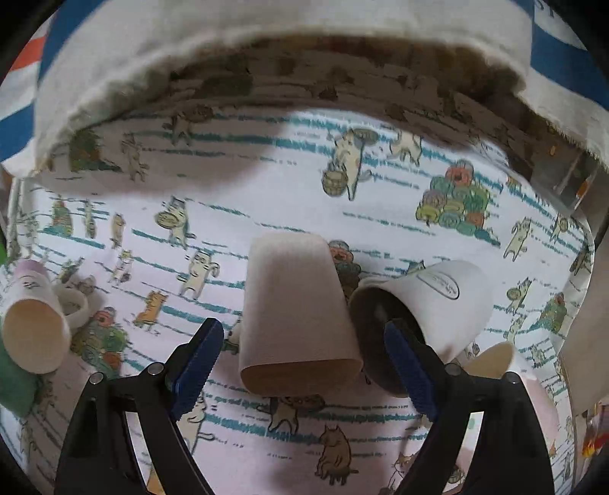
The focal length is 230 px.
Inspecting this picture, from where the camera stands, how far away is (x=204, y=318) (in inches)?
7.20

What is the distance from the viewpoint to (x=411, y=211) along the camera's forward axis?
173 mm

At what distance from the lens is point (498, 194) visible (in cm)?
14.8

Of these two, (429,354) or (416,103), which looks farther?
(416,103)

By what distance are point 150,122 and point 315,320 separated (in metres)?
0.206

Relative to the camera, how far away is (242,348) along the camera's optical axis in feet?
0.368

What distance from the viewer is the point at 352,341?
0.378ft

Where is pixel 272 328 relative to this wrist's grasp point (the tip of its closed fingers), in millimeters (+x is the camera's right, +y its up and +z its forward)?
(-18, 0, -15)

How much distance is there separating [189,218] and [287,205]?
3.78 inches

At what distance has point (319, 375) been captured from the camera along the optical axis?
0.110 meters

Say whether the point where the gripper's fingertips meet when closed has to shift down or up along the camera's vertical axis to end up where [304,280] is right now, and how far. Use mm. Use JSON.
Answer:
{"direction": "up", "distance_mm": 23}

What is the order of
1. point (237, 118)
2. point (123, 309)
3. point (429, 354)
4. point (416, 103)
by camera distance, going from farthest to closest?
point (416, 103), point (123, 309), point (237, 118), point (429, 354)

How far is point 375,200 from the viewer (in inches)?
6.77

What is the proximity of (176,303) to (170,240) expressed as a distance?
2.60 inches

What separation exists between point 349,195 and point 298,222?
0.047 m

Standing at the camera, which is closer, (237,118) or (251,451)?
(251,451)

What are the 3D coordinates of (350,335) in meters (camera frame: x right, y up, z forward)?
(0.024, -0.042, 0.119)

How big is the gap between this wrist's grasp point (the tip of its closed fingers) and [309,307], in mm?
10

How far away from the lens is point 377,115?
16.9cm

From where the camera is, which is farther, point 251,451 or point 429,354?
point 251,451

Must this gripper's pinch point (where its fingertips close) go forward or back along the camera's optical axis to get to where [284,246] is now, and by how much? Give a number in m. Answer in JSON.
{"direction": "forward", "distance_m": 0.037}

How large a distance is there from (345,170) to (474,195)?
114 mm

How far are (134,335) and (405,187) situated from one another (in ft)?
0.836

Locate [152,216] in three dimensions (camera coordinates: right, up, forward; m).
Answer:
(-0.154, 0.042, 0.198)

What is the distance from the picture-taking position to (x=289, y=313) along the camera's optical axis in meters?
0.121

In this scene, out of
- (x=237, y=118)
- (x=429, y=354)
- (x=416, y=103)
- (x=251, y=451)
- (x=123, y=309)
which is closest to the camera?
(x=429, y=354)

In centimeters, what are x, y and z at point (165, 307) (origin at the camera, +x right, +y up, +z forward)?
(-12.7, -4.6, 18.3)
